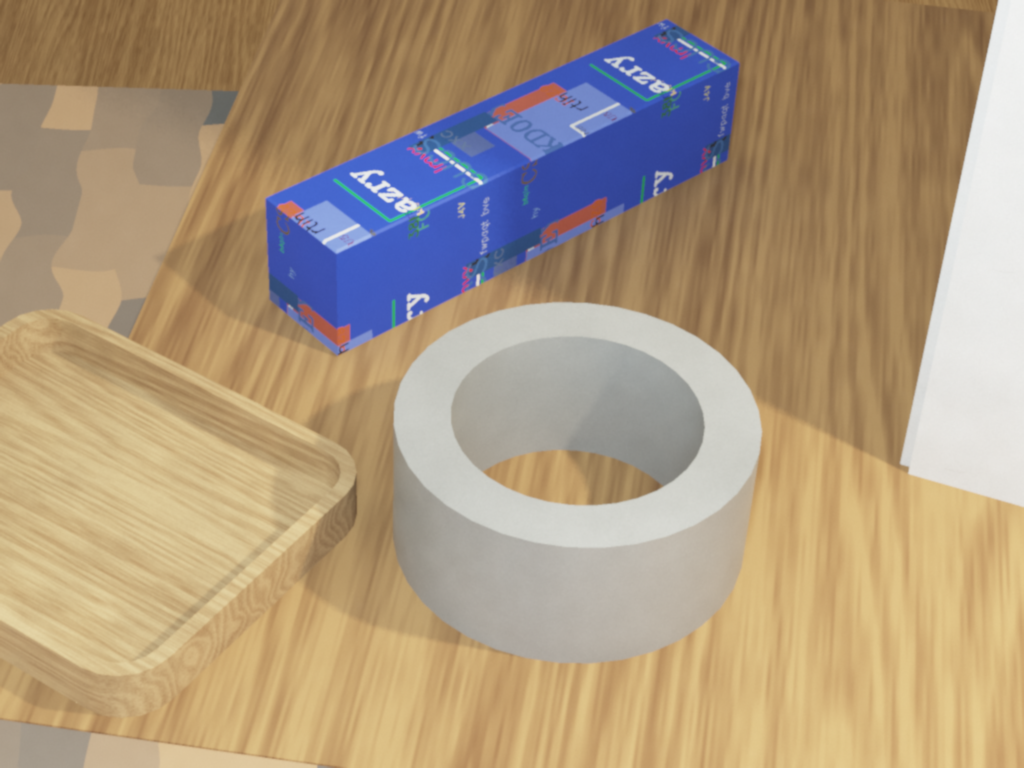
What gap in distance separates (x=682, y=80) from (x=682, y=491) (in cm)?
22.2

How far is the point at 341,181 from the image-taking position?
740 mm

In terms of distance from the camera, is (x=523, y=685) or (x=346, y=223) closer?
(x=523, y=685)

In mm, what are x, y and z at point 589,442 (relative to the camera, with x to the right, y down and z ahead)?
(25, 19, 706)

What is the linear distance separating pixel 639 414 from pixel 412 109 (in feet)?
0.72

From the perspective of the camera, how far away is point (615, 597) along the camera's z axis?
2.042 ft

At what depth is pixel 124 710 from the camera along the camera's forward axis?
61.4 centimetres

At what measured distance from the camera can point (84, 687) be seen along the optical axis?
2.008ft

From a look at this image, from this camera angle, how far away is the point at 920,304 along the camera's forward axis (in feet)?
2.54

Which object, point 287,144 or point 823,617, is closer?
point 823,617

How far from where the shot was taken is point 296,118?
84.8cm

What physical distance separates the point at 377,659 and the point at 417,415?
7.3cm

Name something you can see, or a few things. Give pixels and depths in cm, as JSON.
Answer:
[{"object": "tray", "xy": [145, 513], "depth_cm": 67.5}]

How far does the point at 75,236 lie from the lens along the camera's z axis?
0.79m

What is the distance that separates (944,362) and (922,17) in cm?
29.4

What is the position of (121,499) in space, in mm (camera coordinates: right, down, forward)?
(-122, 36, 679)

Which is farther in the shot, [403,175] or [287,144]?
[287,144]

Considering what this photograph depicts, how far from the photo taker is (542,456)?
706 mm
